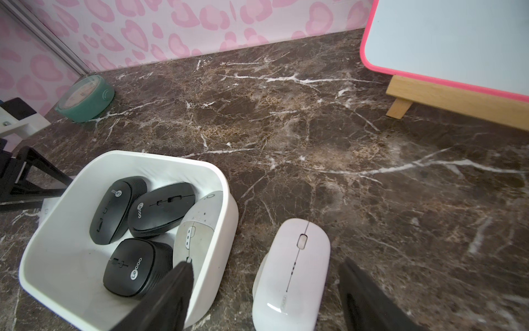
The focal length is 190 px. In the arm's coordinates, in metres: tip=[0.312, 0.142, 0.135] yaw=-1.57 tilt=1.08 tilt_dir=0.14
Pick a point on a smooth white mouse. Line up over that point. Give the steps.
Smooth white mouse: at (289, 284)
Spot straight below the gripper: (288, 285)
Offset right in the picture ≈ 0.001 m
Offset up in the picture ≈ 0.001 m
Picture right, in the arm's axes = (cos(yaw), sin(yaw)) = (cos(-1.57), sin(-1.57)) = (0.001, -1.000)
Picture up, in the arm's axes = (-sin(yaw), cos(yaw)) = (1.000, 0.001)
Move = offset right * picture right + offset up * picture up = 0.001 * (0.001, -1.000) + 0.001 * (1.000, 0.001) = (0.001, -0.001) m
Target = tip + move = (0.312, 0.142) + (0.001, -0.001) = (0.313, 0.141) m
Distance to move = sqrt(0.001^2 + (-0.001)^2) = 0.001 m
Lined up to begin with (within 0.02 m)? 0.001 < 0.02, so yes
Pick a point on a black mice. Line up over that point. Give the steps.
Black mice: at (109, 224)
Spot straight below the gripper: (288, 285)
Offset right in the picture ≈ -0.243 m
Offset up in the picture ≈ 0.068 m
Picture right, in the arm's axes = (cos(yaw), sin(yaw)) = (cos(-1.57), sin(-1.57)) = (0.001, -1.000)
Picture up, in the arm's axes = (-sin(yaw), cos(yaw)) = (1.000, 0.001)
Move = offset right * picture right + offset up * picture up = -0.243 * (0.001, -1.000) + 0.068 * (1.000, 0.001) = (0.068, 0.243) m
Target = tip + move = (0.312, 0.142) + (0.068, 0.243) = (0.380, 0.385) m
Distance to move = sqrt(0.068^2 + 0.243^2) = 0.252 m
Lined up to begin with (within 0.02 m)? 0.252 >= 0.02, so no
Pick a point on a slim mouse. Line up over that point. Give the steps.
Slim mouse: at (195, 230)
Spot straight below the gripper: (288, 285)
Offset right in the picture ≈ -0.097 m
Offset up in the picture ≈ 0.048 m
Picture right, in the arm's axes = (cos(yaw), sin(yaw)) = (cos(-1.57), sin(-1.57)) = (0.001, -1.000)
Picture up, in the arm's axes = (-sin(yaw), cos(yaw)) = (1.000, 0.001)
Move = offset right * picture right + offset up * picture up = -0.097 * (0.001, -1.000) + 0.048 * (1.000, 0.001) = (0.048, 0.097) m
Target = tip + move = (0.312, 0.142) + (0.048, 0.097) = (0.360, 0.239) m
Distance to move = sqrt(0.048^2 + 0.097^2) = 0.108 m
Lined up to begin with (within 0.02 m)? 0.108 >= 0.02, so no
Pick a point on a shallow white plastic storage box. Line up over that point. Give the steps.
Shallow white plastic storage box: at (63, 263)
Spot straight below the gripper: (288, 285)
Offset right in the picture ≈ -0.270 m
Offset up in the picture ≈ 0.021 m
Picture right, in the arm's axes = (cos(yaw), sin(yaw)) = (cos(-1.57), sin(-1.57)) = (0.001, -1.000)
Picture up, in the arm's axes = (-sin(yaw), cos(yaw)) = (1.000, 0.001)
Move = offset right * picture right + offset up * picture up = -0.270 * (0.001, -1.000) + 0.021 * (1.000, 0.001) = (0.021, 0.270) m
Target = tip + move = (0.312, 0.142) + (0.021, 0.270) = (0.333, 0.412) m
Distance to move = sqrt(0.021^2 + 0.270^2) = 0.271 m
Lined up to begin with (within 0.02 m)? 0.271 >= 0.02, so no
